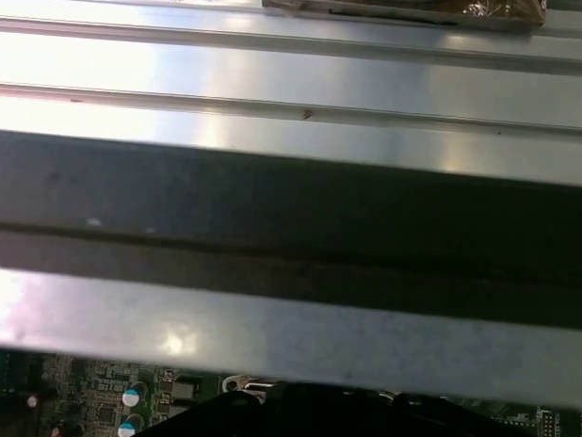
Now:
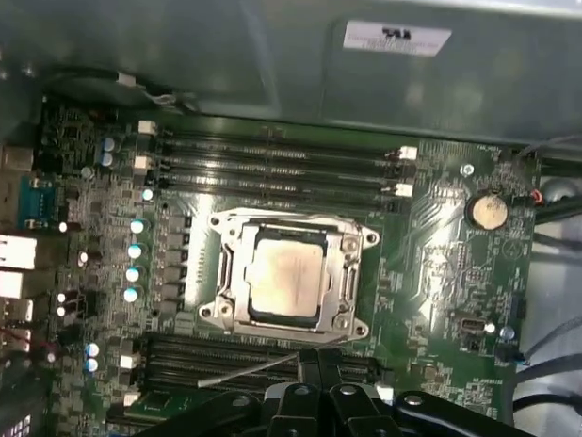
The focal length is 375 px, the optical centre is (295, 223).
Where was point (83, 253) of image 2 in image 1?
[57, 435]
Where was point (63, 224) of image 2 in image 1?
[33, 398]
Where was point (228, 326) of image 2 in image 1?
out of view
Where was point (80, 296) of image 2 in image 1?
out of view
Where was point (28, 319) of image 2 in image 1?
out of view
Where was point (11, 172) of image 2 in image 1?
out of view
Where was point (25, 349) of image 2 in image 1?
out of view
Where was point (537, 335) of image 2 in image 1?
out of view
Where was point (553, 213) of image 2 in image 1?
out of view
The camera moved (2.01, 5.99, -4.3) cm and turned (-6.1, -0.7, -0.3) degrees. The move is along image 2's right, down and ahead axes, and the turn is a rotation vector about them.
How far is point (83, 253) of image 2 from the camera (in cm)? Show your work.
In image 1: (57, 435)
Lens distortion: small
Without the rotation = (57, 435) rotated by (6.1, 0.7, 0.3) degrees = (74, 383)
Shift in y = 383 - 253 = 130 px
Pixels from centre = 383 - 223 = 160 px
Depth = (focal length · move down - pixels from centre · move ahead) / shift = (375 · 5.99 - 160 · (-4.3)) / 130 = (2246.25 - (-688)) / 130 = 2934.25 / 130 = 22.6 cm
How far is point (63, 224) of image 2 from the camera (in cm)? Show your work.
In image 1: (33, 398)
Lens distortion: small
Without the rotation = (33, 398) rotated by (6.1, 0.7, 0.3) degrees = (50, 349)
Shift in y = 349 - 224 = 125 px
Pixels from centre = 349 - 223 = 126 px
Depth = (focal length · move down - pixels from centre · move ahead) / shift = (375 · 5.99 - 126 · (-4.3)) / 125 = (2246.25 - (-541.8)) / 125 = 2788.05 / 125 = 22.3 cm
